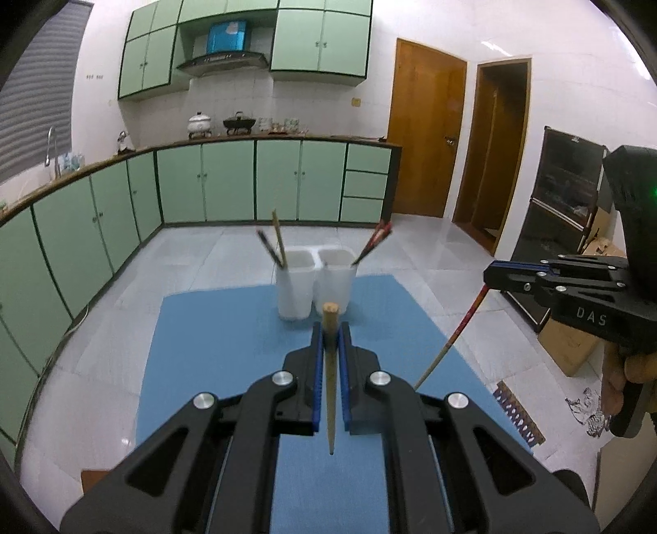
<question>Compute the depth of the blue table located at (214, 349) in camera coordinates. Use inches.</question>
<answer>15.8 in</answer>
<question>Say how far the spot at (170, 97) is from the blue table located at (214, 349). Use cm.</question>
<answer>277.6 cm</answer>
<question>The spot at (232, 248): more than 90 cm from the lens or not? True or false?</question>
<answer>true</answer>
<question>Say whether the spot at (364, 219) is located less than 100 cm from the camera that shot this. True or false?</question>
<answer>false</answer>
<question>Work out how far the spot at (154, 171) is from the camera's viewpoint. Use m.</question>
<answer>1.698 m</answer>
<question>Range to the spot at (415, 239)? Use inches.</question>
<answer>86.4 in</answer>
